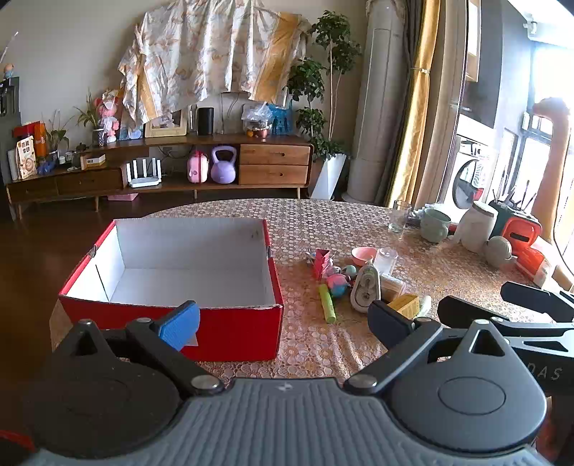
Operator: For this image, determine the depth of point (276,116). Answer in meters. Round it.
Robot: 1.93
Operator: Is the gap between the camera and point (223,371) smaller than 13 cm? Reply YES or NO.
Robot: NO
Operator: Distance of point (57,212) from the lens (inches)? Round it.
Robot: 62
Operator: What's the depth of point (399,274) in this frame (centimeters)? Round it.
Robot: 53
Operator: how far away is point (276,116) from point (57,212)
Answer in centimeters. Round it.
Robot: 194
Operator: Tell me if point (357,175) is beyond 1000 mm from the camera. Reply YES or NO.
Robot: YES
